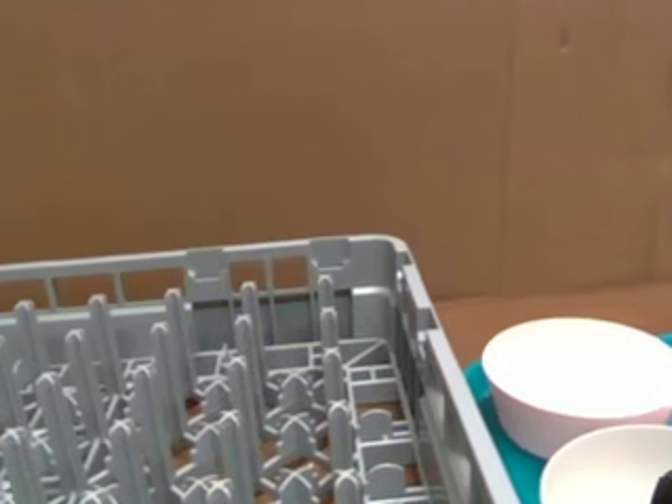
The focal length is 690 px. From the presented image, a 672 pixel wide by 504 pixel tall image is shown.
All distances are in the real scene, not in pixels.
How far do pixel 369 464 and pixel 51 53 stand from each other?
41.5cm

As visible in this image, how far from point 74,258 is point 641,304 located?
51.8cm

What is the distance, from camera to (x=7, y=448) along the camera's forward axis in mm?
334

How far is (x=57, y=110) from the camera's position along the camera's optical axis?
1.900 feet

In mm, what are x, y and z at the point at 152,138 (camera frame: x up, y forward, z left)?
(98, 589, 158)

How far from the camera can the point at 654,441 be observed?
1.189 feet

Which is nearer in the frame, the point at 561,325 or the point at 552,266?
the point at 561,325

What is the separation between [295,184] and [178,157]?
0.346 ft

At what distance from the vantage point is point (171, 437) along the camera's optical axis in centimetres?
44.6

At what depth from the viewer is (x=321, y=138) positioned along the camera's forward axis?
592mm

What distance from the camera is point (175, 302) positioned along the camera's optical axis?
18.71 inches

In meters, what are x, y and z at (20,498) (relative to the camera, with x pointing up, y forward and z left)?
(-0.127, 0.348, 0.163)

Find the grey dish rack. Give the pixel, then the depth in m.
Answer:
(175, 296), 0.473 m

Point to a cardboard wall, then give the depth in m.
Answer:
[323,64], 0.569 m

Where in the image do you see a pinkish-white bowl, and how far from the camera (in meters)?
(588, 380), 0.439 meters

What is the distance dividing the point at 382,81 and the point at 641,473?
0.36 meters

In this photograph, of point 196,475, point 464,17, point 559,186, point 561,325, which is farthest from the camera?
point 559,186

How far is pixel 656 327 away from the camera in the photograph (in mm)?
573

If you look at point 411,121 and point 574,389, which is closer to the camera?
point 574,389

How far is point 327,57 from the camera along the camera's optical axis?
56.8cm
